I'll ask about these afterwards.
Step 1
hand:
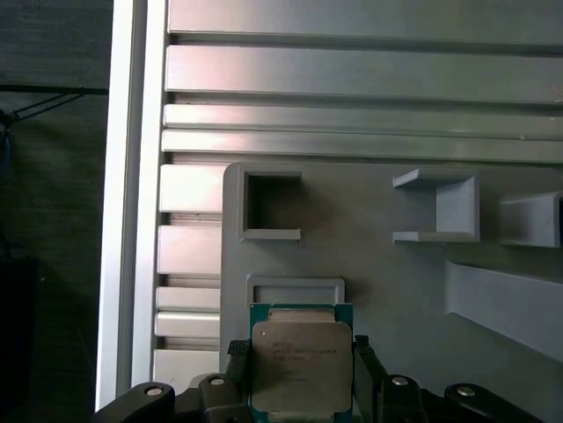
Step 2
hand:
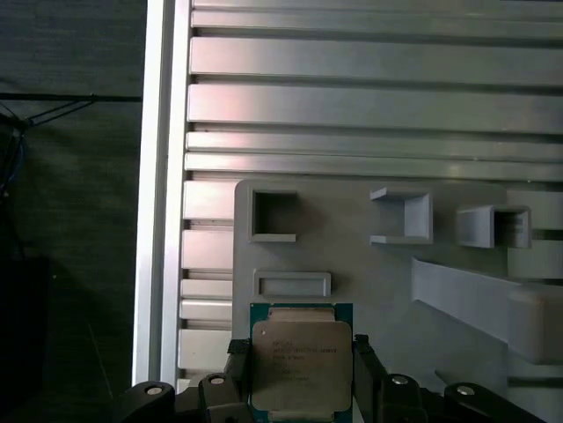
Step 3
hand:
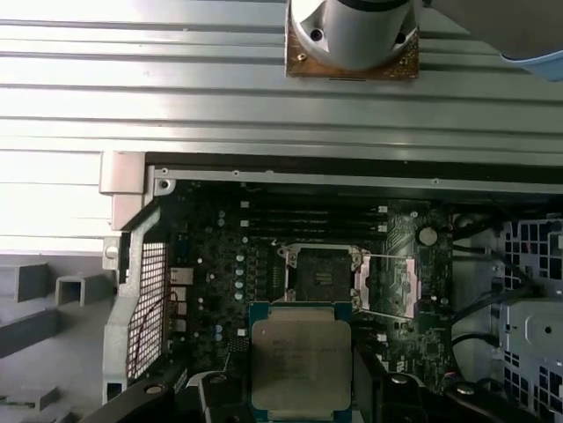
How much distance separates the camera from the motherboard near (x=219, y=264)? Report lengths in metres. 0.39 m
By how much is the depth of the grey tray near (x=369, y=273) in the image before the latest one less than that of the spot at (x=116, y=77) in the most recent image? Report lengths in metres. 0.15 m
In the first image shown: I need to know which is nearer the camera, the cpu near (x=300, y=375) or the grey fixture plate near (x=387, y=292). the cpu
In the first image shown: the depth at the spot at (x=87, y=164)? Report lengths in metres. 1.10 m
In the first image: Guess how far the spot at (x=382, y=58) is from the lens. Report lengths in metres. 0.23 m
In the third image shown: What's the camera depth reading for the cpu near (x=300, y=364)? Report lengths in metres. 0.15 m
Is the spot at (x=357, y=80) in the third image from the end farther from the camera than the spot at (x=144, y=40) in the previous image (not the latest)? no
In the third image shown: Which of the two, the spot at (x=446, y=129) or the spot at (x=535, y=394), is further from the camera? the spot at (x=446, y=129)
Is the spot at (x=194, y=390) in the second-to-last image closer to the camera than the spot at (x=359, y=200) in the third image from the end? yes
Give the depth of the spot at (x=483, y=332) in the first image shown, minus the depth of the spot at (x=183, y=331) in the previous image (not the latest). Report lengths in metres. -0.06 m
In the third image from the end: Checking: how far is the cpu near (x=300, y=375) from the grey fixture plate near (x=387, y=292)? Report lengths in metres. 0.10 m
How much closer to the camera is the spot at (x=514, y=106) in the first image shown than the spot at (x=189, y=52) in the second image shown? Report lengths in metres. 0.06 m
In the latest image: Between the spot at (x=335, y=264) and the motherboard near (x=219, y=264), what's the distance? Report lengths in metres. 0.13 m
